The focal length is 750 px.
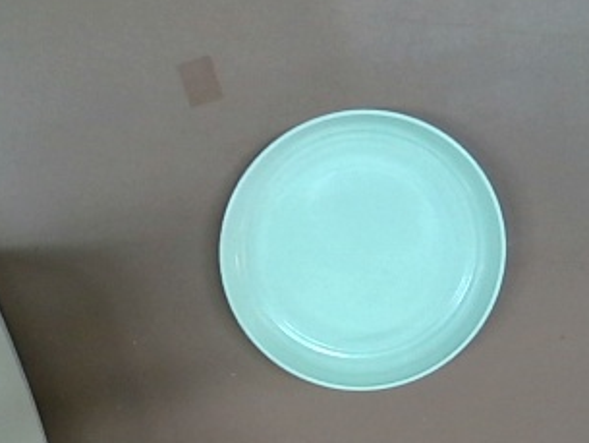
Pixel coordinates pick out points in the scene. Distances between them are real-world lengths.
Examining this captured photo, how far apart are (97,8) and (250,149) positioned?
0.449 ft

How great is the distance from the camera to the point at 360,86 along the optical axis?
527 millimetres

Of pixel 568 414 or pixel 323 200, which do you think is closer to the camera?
pixel 323 200

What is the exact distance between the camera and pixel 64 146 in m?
0.536

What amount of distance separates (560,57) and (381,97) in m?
0.125

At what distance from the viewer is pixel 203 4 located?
0.519m

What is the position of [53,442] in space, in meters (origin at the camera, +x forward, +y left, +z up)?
(0.573, 0.190, -0.173)

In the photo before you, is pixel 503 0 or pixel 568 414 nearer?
pixel 503 0

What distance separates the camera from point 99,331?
55.7 centimetres

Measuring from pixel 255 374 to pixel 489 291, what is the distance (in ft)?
0.604

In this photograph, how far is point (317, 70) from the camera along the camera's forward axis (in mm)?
526

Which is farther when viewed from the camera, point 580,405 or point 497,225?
point 580,405

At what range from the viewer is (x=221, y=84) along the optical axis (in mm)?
528

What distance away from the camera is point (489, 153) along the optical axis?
533mm

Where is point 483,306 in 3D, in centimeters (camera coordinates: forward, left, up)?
(53.4, -13.6, -6.2)

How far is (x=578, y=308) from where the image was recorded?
0.551 m

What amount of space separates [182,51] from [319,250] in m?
0.165

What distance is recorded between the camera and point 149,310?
555mm

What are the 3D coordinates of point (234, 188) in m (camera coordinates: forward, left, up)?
(0.538, 0.042, 0.022)

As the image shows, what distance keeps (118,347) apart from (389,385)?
0.672ft

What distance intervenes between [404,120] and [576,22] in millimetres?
135
